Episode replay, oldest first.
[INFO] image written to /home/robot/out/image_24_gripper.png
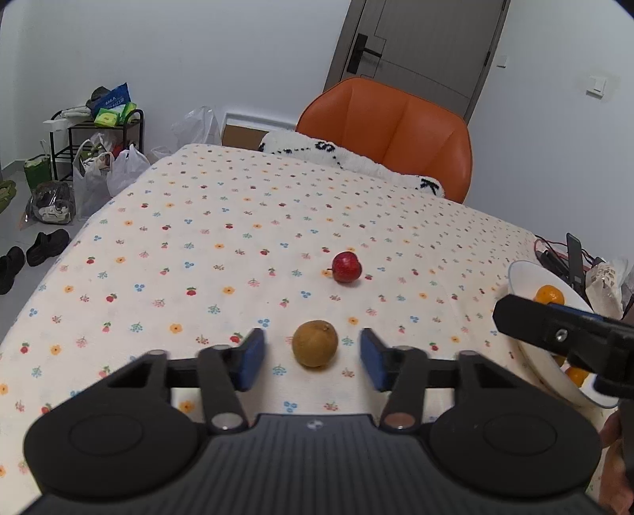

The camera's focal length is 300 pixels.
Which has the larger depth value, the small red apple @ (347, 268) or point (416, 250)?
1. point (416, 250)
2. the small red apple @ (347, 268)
1
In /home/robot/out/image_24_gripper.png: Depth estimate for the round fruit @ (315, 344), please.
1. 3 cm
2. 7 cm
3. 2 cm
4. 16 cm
4
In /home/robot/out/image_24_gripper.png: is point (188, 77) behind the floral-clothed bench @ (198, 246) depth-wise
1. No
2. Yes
2
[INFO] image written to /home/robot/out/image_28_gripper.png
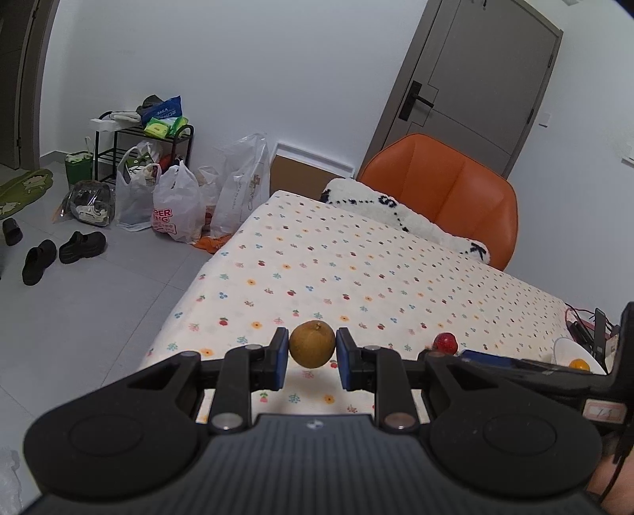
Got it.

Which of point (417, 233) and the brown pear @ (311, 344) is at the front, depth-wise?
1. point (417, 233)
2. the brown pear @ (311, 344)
2
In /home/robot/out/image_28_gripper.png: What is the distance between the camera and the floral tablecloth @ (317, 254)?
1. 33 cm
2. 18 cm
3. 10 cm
1
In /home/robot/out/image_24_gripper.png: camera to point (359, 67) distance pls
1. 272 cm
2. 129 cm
2
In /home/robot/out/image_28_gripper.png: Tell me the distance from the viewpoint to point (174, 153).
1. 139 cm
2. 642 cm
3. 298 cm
1
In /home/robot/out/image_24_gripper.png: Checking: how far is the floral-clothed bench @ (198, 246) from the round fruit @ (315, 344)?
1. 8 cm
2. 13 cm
2
